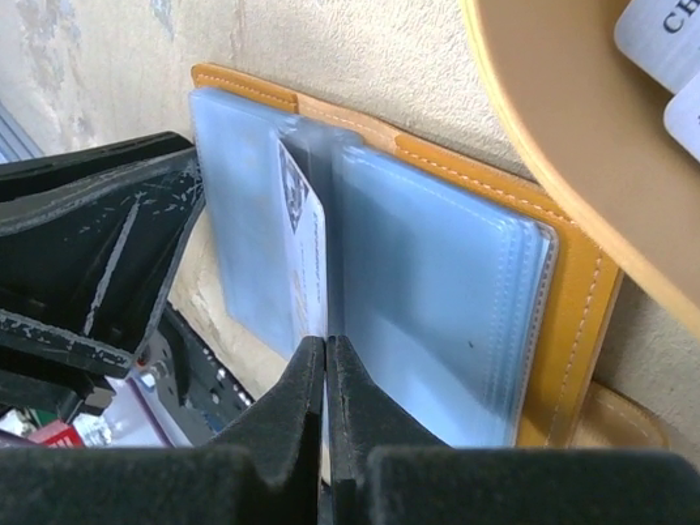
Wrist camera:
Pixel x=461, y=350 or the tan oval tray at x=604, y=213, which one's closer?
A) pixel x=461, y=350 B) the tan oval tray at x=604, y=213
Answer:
B) the tan oval tray at x=604, y=213
